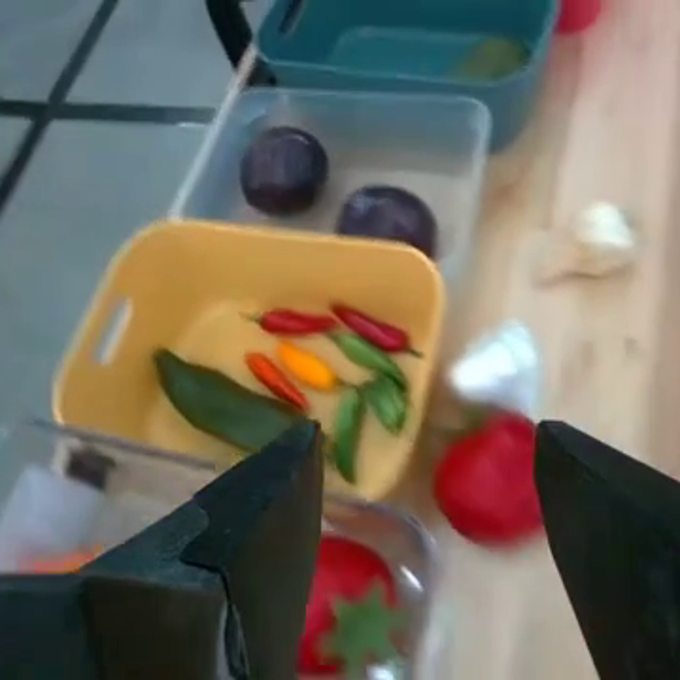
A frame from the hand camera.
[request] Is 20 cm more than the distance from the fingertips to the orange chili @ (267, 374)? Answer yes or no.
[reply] No
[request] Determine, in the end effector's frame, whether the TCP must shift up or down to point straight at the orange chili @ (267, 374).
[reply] Down
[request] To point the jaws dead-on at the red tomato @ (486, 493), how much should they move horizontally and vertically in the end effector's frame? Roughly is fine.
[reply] Right by 4 cm, down by 11 cm
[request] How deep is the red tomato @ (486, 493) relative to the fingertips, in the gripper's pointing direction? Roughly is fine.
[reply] 15 cm
